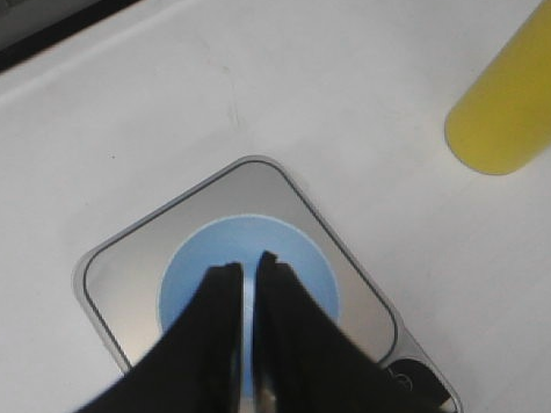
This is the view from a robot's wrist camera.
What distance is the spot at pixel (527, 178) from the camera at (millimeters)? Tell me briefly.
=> The spot at pixel (527, 178) lies at roughly 412 millimeters from the camera.
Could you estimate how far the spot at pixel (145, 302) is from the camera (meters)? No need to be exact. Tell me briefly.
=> Looking through the camera, the spot at pixel (145, 302) is about 0.31 meters away.
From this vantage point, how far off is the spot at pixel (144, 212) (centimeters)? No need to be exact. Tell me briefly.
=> Along the camera's viewing axis, the spot at pixel (144, 212) is 37 centimeters out.
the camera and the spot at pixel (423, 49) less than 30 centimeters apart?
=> No
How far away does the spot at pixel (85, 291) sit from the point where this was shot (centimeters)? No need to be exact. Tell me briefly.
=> Seen from the camera, the spot at pixel (85, 291) lies at a depth of 31 centimeters.
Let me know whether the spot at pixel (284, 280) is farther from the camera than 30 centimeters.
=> No
